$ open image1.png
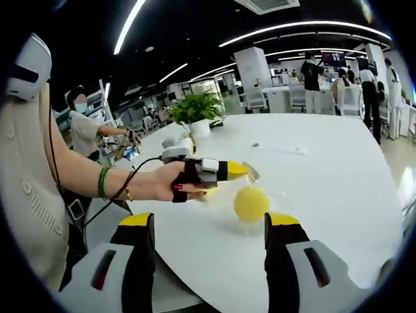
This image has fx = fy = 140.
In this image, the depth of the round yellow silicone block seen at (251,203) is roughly thirty centimetres.
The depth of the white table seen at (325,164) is thirty-seven centimetres.
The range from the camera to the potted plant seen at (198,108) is eighty-eight centimetres.
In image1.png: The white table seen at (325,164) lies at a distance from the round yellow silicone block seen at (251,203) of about thirty-four centimetres.
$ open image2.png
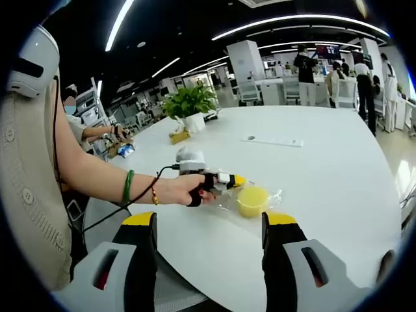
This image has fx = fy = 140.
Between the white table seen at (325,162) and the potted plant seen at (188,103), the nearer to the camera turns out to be the white table.
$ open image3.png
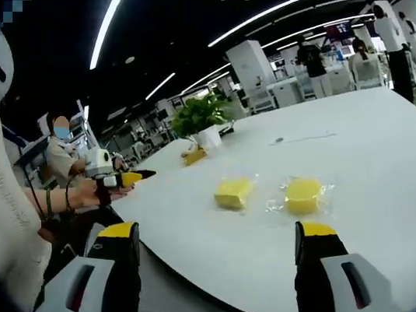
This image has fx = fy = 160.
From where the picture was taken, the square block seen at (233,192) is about forty-one centimetres away.
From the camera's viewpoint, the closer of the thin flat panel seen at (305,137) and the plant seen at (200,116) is the thin flat panel.
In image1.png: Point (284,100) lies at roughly two hundred sixty-nine centimetres from the camera.
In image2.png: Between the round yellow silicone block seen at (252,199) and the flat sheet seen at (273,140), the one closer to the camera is the round yellow silicone block.
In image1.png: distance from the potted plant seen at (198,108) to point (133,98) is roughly five hundred eighty-five centimetres
